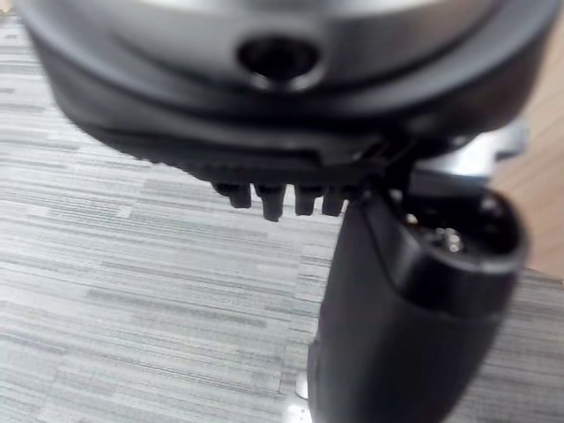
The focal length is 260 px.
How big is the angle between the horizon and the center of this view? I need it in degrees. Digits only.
63
